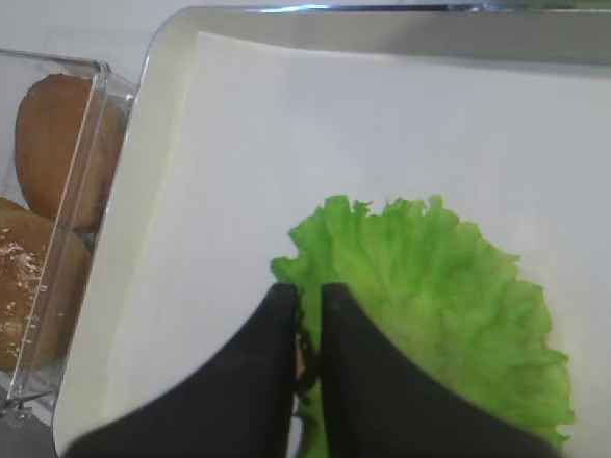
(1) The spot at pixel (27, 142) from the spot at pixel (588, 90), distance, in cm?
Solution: roughly 30.9 cm
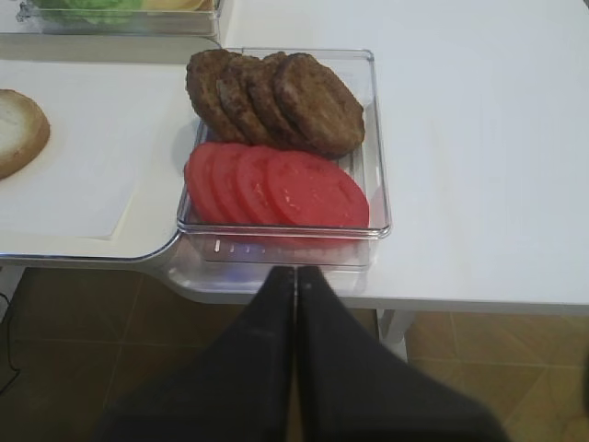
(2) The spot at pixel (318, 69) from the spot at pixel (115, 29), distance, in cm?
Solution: roughly 21.7 cm
